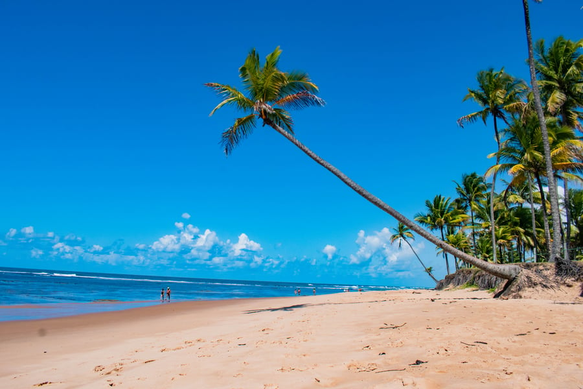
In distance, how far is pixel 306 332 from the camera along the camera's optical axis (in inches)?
272

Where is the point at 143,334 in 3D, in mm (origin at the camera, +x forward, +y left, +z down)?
(10852, 4489, 4234)

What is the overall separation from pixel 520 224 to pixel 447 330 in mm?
30500

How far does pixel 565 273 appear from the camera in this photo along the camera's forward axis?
11.2 m

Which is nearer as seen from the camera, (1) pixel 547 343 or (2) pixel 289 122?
(1) pixel 547 343

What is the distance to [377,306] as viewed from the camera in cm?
1118

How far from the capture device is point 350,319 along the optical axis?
27.2 ft

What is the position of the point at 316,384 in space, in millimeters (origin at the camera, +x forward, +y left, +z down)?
(3619, -252, 1923)

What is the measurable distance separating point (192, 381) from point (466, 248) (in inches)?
1536

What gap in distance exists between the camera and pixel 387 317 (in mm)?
8039

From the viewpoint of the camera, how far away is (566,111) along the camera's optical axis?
2166cm

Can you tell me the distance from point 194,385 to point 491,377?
121 inches

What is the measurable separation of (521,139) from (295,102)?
11.6 metres

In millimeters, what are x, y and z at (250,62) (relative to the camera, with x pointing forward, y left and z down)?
(13523, 1555, -4982)

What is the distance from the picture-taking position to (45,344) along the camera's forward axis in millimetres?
9320

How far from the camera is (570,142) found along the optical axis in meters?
16.2

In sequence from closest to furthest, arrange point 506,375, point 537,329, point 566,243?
point 506,375 < point 537,329 < point 566,243

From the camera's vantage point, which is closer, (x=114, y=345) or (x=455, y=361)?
(x=455, y=361)

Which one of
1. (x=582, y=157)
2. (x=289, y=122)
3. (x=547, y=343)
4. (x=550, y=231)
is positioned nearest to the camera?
(x=547, y=343)

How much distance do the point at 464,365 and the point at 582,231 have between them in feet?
103

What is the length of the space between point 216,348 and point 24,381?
2782 millimetres

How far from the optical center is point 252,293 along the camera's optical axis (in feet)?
171

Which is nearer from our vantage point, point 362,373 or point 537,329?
point 362,373
